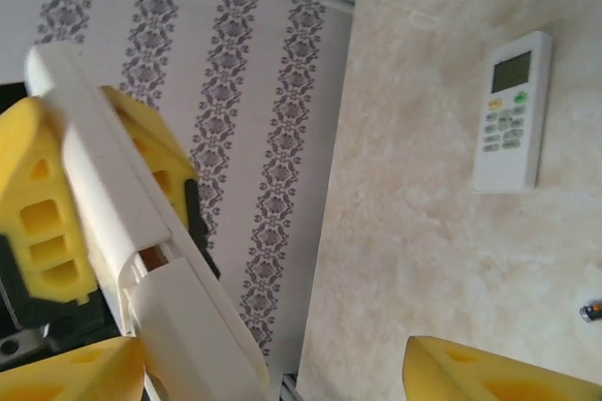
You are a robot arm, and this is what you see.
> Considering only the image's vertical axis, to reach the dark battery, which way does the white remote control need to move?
Down
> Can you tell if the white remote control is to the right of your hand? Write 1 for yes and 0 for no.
1
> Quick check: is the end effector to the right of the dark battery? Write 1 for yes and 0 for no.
0
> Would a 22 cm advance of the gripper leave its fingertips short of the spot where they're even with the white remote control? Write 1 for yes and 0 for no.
1
